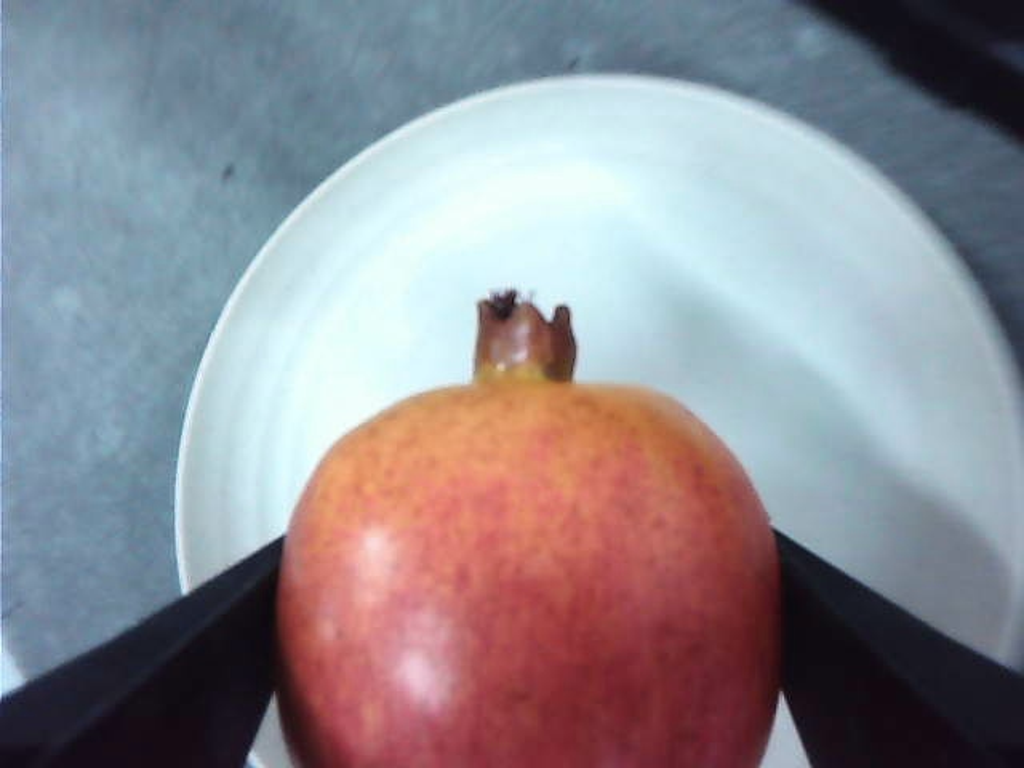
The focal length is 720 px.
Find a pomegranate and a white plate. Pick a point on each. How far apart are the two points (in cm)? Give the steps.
Pomegranate: at (532, 567), depth ≈ 8.0 cm
White plate: at (744, 272), depth ≈ 19.1 cm
Difference across the image ≈ 7.5 cm
Depth difference = 19.1 − 8.0 = 11.1 cm
Straight-line distance = √(difference across the image² + depth difference²) = √(7.5² + 11.1²) = 13.4 cm
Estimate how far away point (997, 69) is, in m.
0.17
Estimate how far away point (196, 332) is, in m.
0.23
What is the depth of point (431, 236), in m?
0.21
